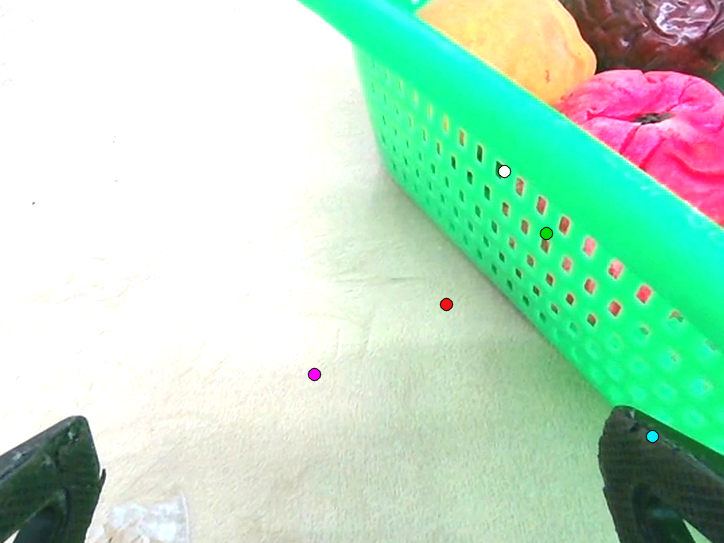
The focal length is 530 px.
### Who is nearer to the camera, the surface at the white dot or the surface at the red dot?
the surface at the white dot

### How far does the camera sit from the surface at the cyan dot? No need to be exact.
0.08 m

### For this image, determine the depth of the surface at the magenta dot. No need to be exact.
0.17 m

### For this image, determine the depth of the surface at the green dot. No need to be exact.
0.14 m

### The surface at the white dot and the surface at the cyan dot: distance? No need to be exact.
0.08 m

